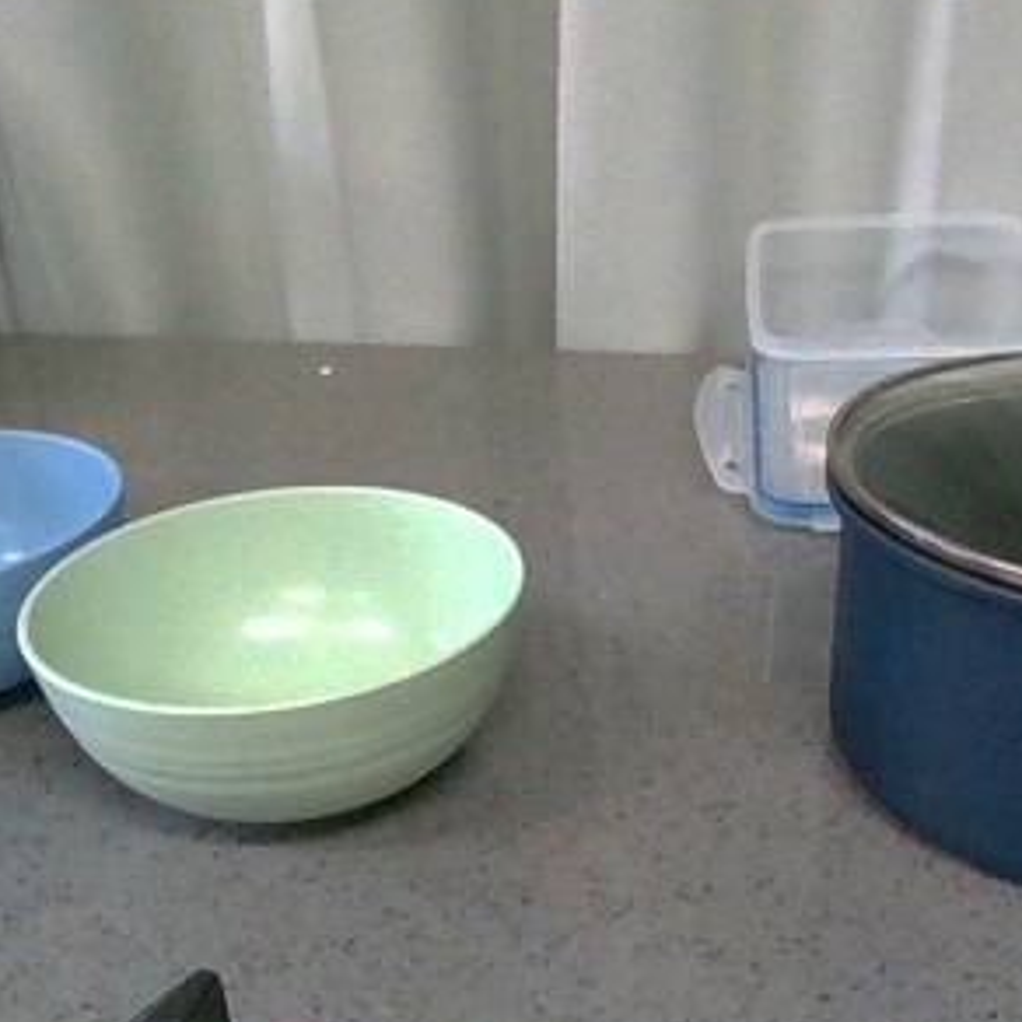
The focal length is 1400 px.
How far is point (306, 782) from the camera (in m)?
0.35
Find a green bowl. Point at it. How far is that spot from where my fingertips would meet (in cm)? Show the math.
Where the fingertips would meet: at (772, 1012), depth ≈ 10.0 cm
Green bowl: at (267, 656), depth ≈ 44.2 cm
Ahead = object depth - fingertip depth = 44.2 - 10.0 = 34.2 cm
Right of the fingertips ≈ -13.3 cm
Down from the fingertips ≈ -3.6 cm
Total distance = √(ahead² + right² + down²) = √(34.2² + (-13.3)² + (-3.6)²) = 36.9 cm
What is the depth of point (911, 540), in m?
0.34
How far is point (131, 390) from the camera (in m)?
0.71
